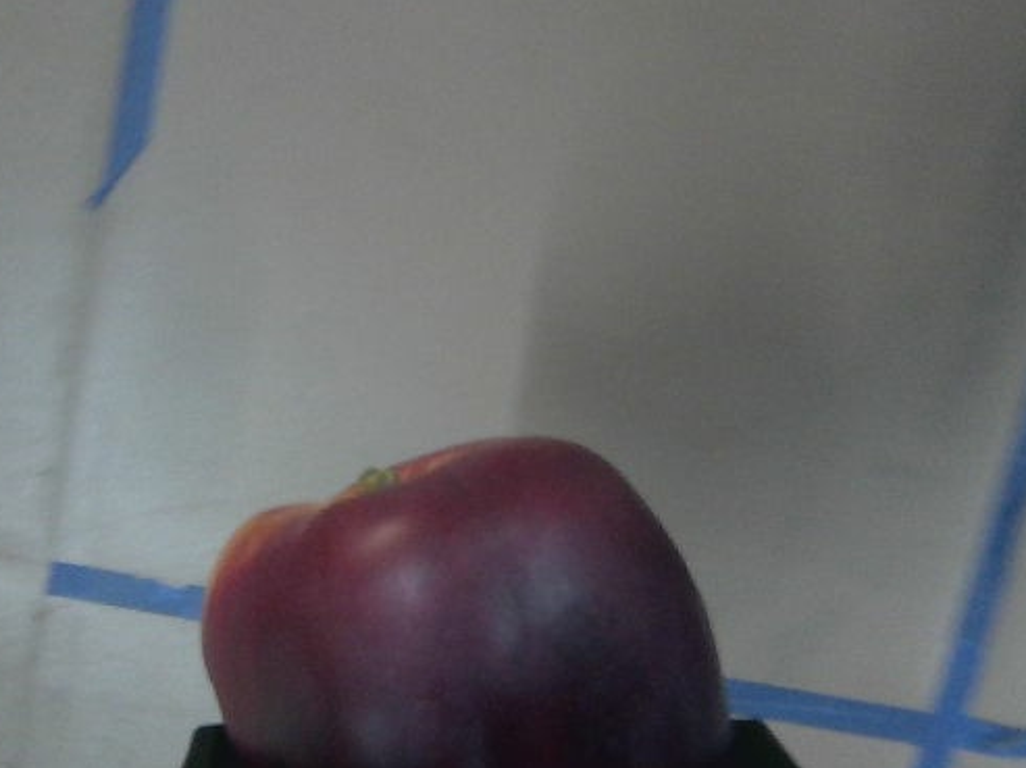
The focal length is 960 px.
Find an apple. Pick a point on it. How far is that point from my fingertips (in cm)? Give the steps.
Where the fingertips would meet: at (479, 767), depth ≈ 16.0 cm
Apple: at (465, 667), depth ≈ 12.4 cm
Forward = object depth − fingertip depth = 12.4 − 16.0 = -3.6 cm
Right of the fingertips ≈ -0.4 cm
Down from the fingertips ≈ -2.6 cm
Straight-line distance = √(forward² + right² + down²) = √((-3.6)² + (-0.4)² + (-2.6)²) = 4.5 cm
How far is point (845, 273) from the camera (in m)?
0.24
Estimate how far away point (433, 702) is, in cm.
12.6
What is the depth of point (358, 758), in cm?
12.8
